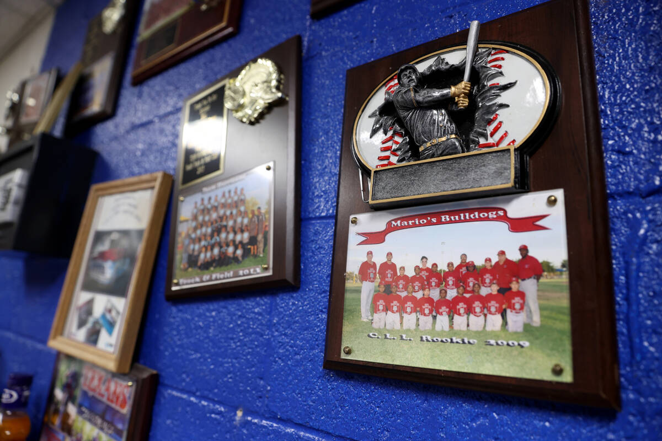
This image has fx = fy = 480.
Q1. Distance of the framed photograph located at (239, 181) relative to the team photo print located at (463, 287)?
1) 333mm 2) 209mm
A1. 1

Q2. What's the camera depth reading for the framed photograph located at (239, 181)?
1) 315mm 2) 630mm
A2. 2

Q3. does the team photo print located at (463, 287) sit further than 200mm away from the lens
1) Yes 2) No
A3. 1

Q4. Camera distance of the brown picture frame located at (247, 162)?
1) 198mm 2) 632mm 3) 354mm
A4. 2

